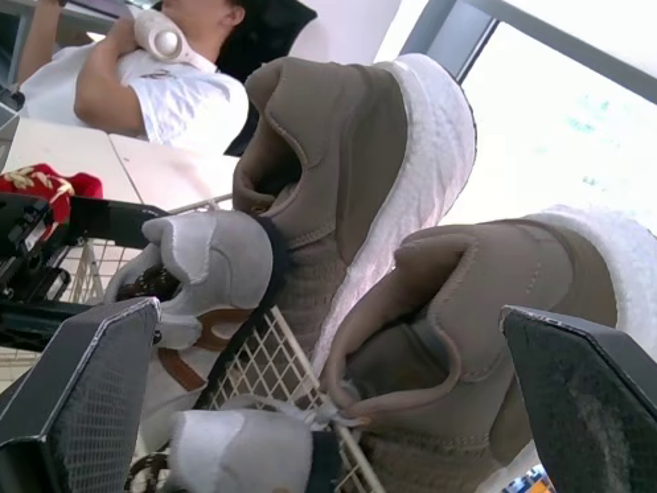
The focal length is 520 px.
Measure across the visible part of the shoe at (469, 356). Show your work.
Real size ≈ 13.0 cm
Opposite edges: (361, 440), (639, 227)
Apparent size = √((639 − 361)² + (440 − 227)²) = 350 px
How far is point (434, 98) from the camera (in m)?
0.242
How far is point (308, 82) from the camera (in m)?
0.234
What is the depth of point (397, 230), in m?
0.255
